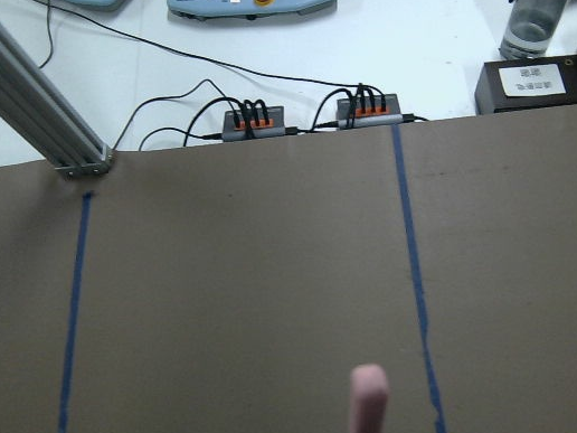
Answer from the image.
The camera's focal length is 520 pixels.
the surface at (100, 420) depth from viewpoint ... 0.562 metres
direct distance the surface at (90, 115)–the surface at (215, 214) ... 0.357 metres
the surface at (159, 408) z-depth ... 0.558 metres
